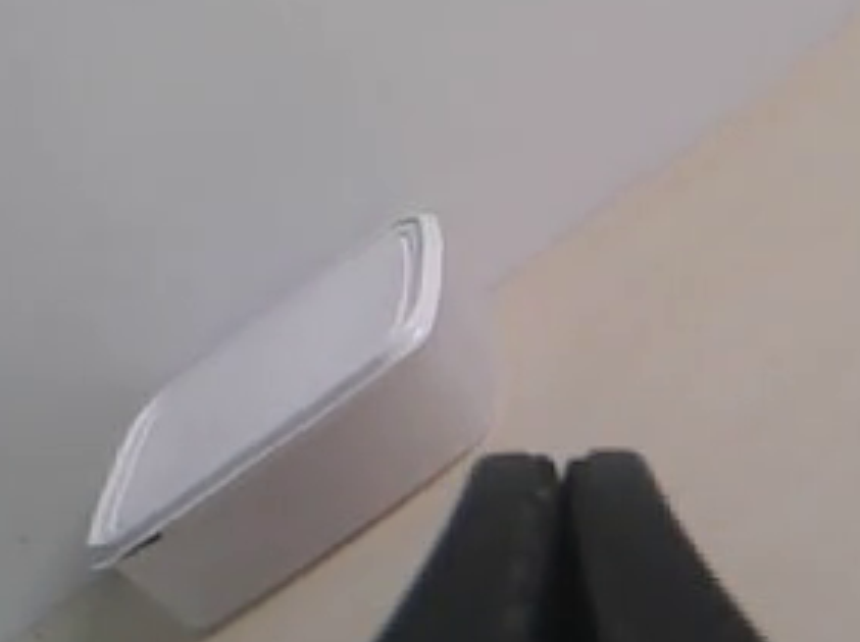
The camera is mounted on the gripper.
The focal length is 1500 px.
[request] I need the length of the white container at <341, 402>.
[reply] About 18.5 cm
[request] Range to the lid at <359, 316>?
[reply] About 64.9 cm
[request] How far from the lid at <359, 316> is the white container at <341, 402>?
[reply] About 5.7 cm
